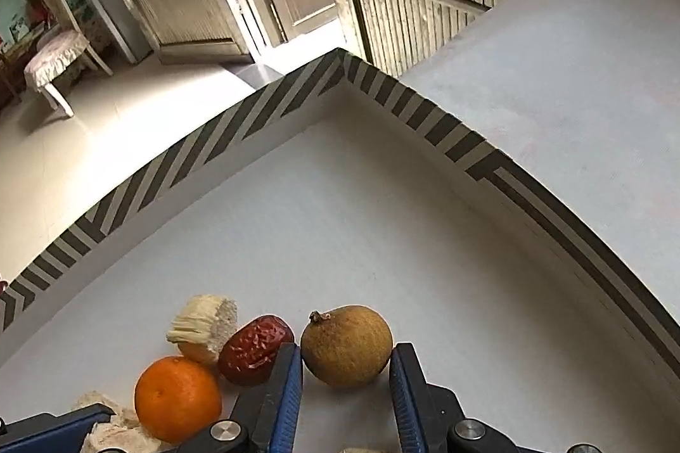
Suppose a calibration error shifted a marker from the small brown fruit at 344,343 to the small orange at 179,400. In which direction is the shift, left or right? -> Left.
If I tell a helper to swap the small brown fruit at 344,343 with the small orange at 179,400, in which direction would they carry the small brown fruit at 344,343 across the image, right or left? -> Left.
